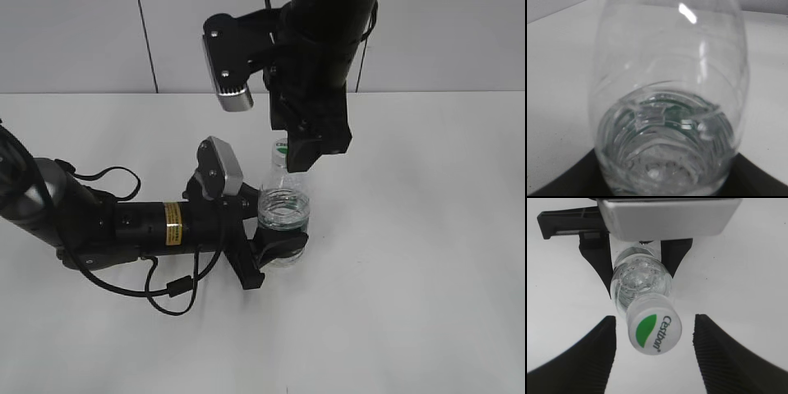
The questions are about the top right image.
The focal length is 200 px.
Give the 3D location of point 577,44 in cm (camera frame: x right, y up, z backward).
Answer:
(-12.8, 7.5, -32.3)

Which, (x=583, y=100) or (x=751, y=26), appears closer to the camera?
(x=583, y=100)

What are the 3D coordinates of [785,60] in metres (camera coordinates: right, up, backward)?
(0.185, 0.045, -0.292)

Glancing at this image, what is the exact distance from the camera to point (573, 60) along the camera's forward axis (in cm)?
28.0

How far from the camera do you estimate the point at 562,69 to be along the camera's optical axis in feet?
0.85

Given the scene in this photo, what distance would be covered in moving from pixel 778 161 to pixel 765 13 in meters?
0.40

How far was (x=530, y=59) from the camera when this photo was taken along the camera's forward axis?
276 millimetres

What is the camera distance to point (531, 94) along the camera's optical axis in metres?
0.21

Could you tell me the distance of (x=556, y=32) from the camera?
35.8 cm

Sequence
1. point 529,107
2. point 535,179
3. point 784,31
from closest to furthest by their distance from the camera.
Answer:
1. point 535,179
2. point 529,107
3. point 784,31

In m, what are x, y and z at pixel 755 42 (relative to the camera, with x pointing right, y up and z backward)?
(0.162, 0.080, -0.335)

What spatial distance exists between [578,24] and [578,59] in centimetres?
15.3

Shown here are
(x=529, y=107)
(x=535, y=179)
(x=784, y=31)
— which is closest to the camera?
(x=535, y=179)

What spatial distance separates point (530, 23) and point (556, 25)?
64mm

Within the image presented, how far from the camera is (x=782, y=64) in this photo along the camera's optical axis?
0.28 m

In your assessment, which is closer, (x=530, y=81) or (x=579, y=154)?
(x=579, y=154)

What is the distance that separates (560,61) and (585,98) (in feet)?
0.30

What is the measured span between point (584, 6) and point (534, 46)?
0.746ft

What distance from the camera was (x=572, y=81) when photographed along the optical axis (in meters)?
0.24

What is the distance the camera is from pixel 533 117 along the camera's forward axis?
187mm

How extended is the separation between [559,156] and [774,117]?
0.20 meters

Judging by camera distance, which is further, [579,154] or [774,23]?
[774,23]

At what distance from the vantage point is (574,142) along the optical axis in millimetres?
169
